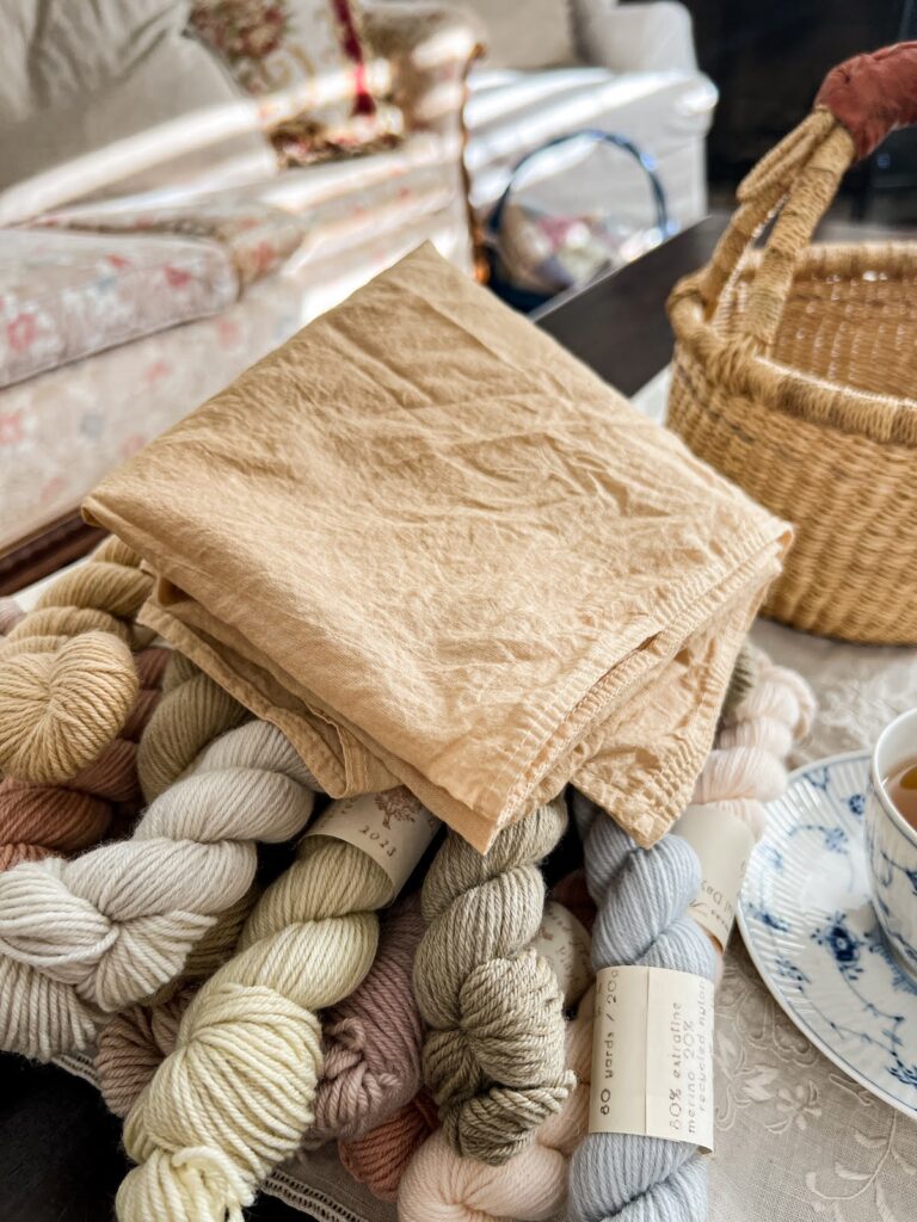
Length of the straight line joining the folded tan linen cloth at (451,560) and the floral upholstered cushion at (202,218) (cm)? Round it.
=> About 100cm
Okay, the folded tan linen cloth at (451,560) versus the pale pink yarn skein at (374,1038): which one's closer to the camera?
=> The pale pink yarn skein
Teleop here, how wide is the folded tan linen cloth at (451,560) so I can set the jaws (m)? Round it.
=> About 0.18m
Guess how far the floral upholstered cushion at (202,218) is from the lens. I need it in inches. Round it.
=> About 53in
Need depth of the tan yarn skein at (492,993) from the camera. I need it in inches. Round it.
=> About 15in
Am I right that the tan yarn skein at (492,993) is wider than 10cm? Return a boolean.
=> False
